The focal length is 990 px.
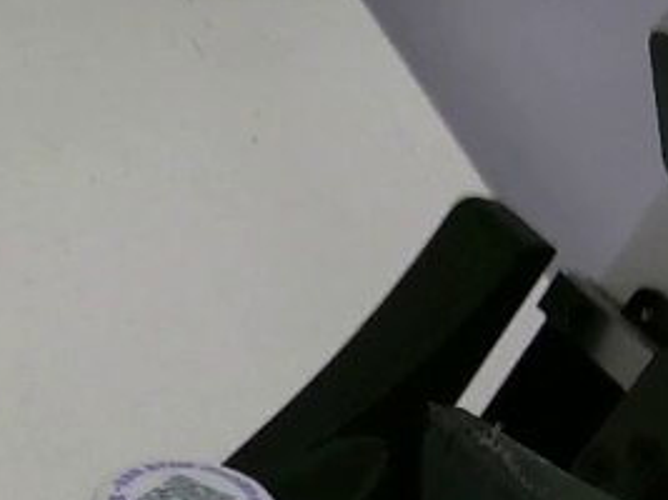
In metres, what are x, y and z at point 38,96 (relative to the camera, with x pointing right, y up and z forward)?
(-0.155, 0.081, 0.507)

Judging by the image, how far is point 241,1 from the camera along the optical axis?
659mm

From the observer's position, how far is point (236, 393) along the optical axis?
0.506 metres

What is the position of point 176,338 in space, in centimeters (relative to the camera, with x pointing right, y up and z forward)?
(-8.1, -4.5, 49.6)

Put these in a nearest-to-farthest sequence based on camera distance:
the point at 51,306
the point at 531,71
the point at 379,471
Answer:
the point at 379,471 < the point at 51,306 < the point at 531,71

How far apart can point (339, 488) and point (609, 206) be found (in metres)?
0.615

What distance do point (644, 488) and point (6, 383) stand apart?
31.5 cm

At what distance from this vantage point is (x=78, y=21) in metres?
0.553

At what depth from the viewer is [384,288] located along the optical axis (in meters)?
0.623

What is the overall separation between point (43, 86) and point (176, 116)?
0.277ft

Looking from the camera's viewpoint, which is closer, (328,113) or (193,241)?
(193,241)

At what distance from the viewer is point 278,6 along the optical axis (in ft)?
2.250

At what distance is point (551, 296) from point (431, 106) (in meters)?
0.561

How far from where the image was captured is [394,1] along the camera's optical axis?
2.660 ft

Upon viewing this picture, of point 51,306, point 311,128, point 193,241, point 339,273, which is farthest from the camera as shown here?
point 311,128

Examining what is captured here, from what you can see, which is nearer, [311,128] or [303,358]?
[303,358]

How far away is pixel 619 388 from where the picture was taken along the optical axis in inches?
7.94

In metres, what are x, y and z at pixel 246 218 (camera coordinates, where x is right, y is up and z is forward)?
(-0.051, 0.018, 0.569)

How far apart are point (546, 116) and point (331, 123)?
0.643 ft

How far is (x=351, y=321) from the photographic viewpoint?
0.589m

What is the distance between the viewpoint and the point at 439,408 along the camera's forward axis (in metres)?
0.146

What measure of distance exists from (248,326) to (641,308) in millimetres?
352

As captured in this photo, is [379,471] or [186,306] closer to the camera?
[379,471]
